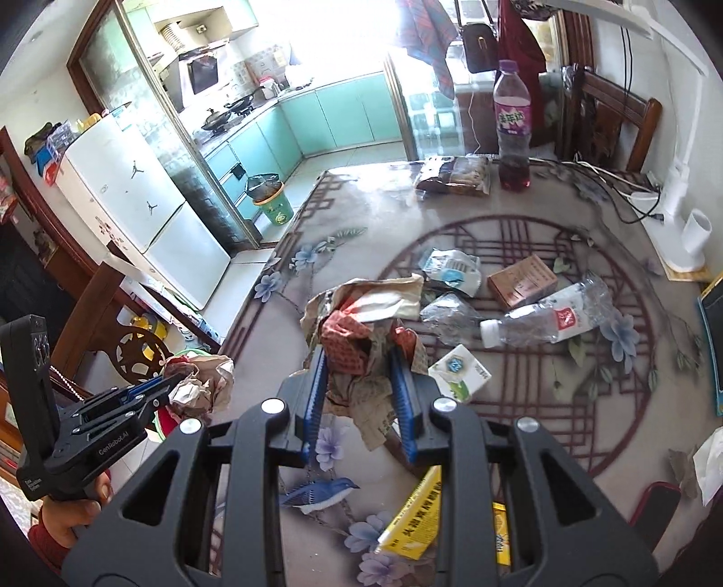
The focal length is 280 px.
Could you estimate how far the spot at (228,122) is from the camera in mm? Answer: Close to 1982 mm.
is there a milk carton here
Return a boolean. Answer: True
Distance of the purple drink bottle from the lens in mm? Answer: Approximately 349 mm.
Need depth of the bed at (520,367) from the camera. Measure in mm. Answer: No bed in view, so I can't say.
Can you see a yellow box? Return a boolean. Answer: True
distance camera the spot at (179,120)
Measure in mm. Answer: Roughly 1187 mm.
